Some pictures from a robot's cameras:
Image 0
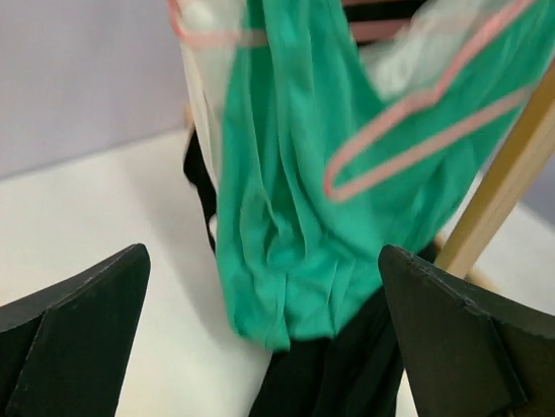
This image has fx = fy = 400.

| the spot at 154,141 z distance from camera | 0.758 m |
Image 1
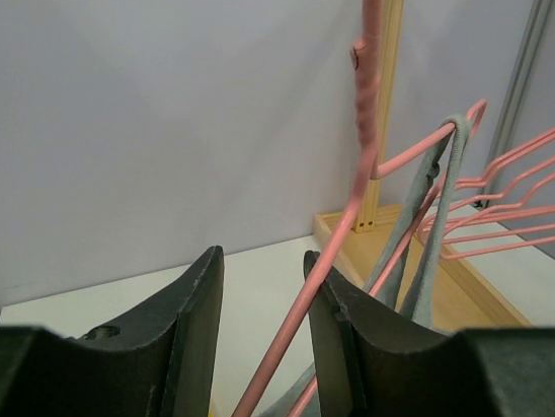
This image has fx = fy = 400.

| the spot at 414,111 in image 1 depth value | 0.870 m |
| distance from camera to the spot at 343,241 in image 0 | 0.415 m |
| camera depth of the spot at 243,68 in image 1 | 0.681 m |
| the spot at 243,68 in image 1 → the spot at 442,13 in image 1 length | 0.419 m |
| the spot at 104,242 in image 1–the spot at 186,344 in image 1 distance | 0.741 m |
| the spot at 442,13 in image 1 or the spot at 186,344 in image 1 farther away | the spot at 442,13 in image 1 |
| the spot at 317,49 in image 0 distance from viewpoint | 0.290 m |
